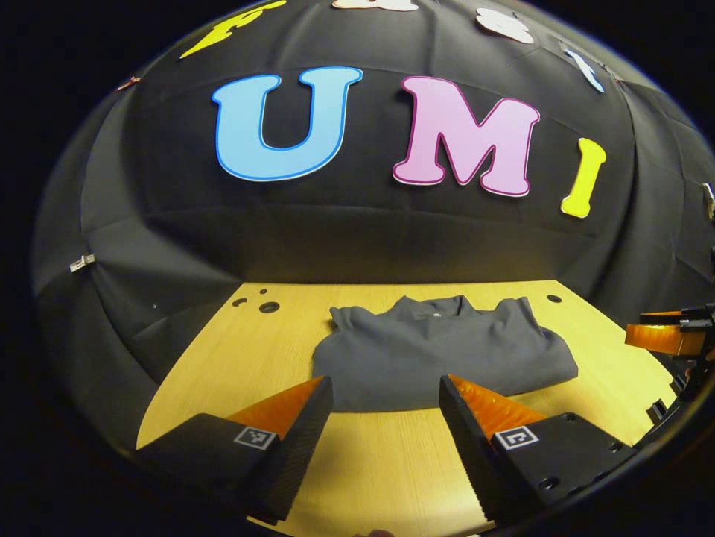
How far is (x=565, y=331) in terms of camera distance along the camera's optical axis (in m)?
0.385

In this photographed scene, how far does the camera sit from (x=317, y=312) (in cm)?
56.0

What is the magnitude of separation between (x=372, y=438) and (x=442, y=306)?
0.406 meters

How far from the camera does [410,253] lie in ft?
1.972

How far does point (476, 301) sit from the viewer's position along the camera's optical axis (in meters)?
0.567

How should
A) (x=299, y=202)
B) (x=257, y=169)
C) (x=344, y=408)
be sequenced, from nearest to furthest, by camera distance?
(x=344, y=408) → (x=257, y=169) → (x=299, y=202)

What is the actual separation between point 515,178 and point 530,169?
61mm

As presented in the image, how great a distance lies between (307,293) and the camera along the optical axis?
0.640m

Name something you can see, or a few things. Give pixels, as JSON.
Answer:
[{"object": "table", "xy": [386, 462]}]

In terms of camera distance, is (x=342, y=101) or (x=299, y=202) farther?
(x=299, y=202)

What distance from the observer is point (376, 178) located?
0.479m

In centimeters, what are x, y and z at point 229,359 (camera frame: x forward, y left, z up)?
(39.1, 26.0, -19.8)

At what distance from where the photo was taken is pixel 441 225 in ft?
1.781

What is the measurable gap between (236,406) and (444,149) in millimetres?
673

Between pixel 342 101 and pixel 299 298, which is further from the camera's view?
pixel 299 298

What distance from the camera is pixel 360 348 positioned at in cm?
41.6

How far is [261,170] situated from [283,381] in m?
0.468

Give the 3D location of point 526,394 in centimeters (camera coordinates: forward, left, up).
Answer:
(25.6, -26.3, -23.1)
